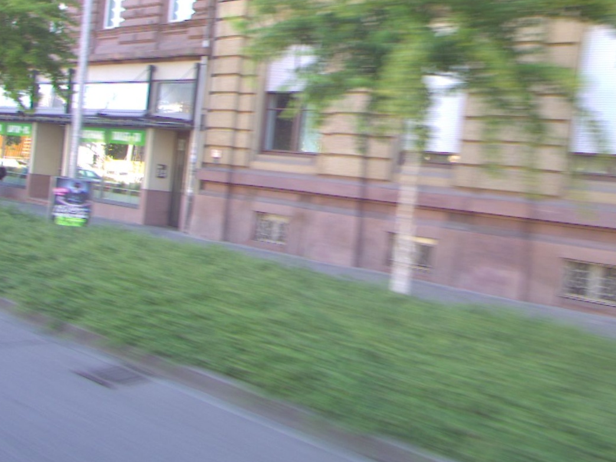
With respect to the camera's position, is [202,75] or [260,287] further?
[202,75]

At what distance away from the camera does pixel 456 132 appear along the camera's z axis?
10.7 meters

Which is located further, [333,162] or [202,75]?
[202,75]

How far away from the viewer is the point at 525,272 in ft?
30.8

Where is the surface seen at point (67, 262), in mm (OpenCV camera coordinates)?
(-2613, 328, 6803)

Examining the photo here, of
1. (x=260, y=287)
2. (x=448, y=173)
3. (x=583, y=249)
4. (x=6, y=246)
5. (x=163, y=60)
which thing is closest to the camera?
(x=260, y=287)

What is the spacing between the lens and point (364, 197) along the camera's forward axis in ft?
37.7

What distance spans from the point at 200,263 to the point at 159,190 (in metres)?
9.35

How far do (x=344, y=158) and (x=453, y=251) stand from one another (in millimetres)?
3004

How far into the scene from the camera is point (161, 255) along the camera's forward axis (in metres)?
7.50

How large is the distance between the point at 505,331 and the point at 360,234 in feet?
21.8

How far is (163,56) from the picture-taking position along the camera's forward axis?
15.4 metres

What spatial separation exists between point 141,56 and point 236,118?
3840 millimetres

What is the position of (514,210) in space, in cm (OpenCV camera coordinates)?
(346, -33, 943)

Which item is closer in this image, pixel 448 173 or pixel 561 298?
pixel 561 298

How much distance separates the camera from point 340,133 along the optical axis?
11.9m

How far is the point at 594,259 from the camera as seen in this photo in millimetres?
8749

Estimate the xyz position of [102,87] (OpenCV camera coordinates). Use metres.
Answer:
(-5.73, -3.92, 17.27)

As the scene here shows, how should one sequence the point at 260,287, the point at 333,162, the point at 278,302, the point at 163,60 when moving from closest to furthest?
1. the point at 278,302
2. the point at 260,287
3. the point at 333,162
4. the point at 163,60

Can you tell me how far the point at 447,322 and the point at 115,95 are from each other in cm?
1415

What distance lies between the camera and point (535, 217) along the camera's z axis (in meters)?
9.35

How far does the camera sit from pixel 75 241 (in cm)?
892

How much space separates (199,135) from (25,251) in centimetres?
754
